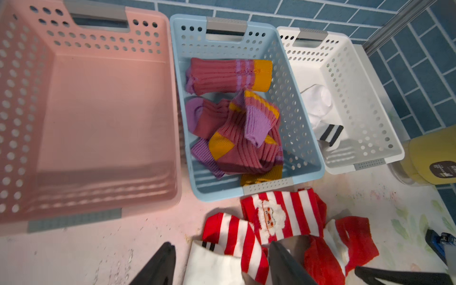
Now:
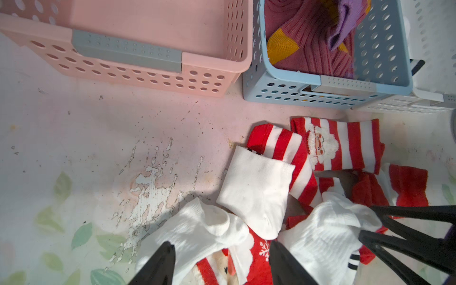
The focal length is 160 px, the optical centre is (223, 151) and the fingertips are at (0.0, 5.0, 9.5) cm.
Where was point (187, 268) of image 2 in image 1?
out of view
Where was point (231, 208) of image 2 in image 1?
out of view
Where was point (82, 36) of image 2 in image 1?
[36, 225]
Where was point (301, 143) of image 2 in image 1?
[247, 228]
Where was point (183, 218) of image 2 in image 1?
out of view
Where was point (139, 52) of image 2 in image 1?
[84, 221]
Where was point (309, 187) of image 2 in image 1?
[261, 268]
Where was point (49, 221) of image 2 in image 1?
out of view
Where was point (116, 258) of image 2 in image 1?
out of view
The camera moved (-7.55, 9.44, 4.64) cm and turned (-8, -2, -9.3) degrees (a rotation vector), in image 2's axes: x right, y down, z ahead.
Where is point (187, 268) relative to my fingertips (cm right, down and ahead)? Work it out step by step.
In image 1: out of view, so can't triangulate
Estimated depth ≈ 16.3 cm
Right of the camera ≈ -3.7 cm
Down from the camera ≈ 11.1 cm
From the fingertips = (right, down, depth) − fingertips = (-3.7, 11.1, 16.3) − (0.0, 5.0, 9.5) = (-3.7, 6.1, 6.8) cm
If I closed now, would that point be between the fingertips? no
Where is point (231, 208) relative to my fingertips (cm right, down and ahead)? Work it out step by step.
In image 1: out of view, so can't triangulate
Estimated depth ≈ 19.9 cm
Right of the camera ≈ 1.1 cm
Down from the camera ≈ 6.5 cm
From the fingertips = (right, down, depth) − fingertips = (1.1, 6.5, 19.9) − (0.0, 5.0, 9.5) = (1.1, 1.5, 10.4) cm
If I closed now, would that point be between the fingertips? no
